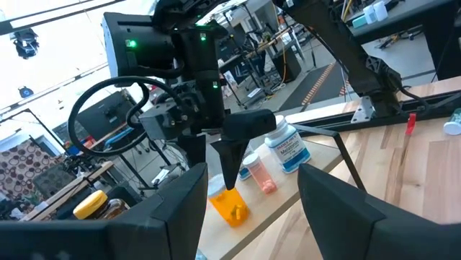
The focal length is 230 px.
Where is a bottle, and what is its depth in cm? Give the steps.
Location: (284, 141)
Opposite edges: (272, 152), (298, 135)
Size in pixels = √((298 − 272)² + (152 − 135)²) = 31 px
Real size ≈ 4.8 cm
Depth = focal length × real size ÷ size in pixels = 230 × 4.8 ÷ 31 = 35.6 cm
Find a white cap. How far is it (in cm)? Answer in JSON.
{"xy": [217, 185], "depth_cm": 32.9}
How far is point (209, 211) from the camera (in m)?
0.399
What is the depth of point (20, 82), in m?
3.430
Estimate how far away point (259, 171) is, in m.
0.349
